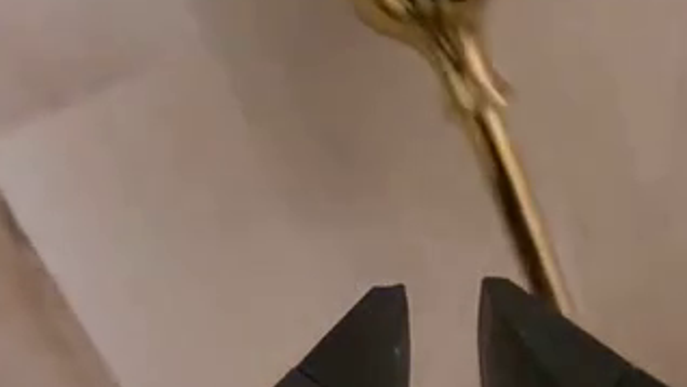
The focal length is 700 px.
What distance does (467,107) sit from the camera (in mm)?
120

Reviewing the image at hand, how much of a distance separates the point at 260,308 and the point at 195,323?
0.013 metres

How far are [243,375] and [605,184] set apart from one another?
81 millimetres

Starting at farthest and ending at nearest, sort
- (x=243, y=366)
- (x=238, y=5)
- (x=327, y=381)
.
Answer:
(x=243, y=366) → (x=238, y=5) → (x=327, y=381)

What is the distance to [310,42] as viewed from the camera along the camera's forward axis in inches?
4.81

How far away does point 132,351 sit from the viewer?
0.140 m

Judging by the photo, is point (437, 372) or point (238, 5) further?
point (437, 372)

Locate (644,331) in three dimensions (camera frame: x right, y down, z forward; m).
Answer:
(0.062, 0.029, 0.141)

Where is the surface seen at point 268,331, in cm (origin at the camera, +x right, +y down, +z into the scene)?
(-1.4, 2.7, 13.9)

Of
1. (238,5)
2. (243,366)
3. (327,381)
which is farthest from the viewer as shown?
(243,366)

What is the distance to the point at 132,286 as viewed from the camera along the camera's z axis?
5.35 inches

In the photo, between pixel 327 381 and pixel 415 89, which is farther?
pixel 415 89

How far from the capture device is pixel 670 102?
0.416 ft

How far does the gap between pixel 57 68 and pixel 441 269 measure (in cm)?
7.8

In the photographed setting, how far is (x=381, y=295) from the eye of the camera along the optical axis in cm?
9.7

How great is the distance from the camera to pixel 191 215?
0.132 m

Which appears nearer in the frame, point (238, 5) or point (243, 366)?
point (238, 5)

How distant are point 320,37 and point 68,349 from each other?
0.078 metres

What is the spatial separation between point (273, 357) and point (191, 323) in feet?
0.057

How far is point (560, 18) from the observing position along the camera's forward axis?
122mm

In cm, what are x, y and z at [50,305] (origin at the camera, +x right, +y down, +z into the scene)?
(-5.6, 2.1, 13.7)

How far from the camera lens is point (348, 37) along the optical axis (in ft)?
0.400

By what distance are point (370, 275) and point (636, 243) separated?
0.053 meters
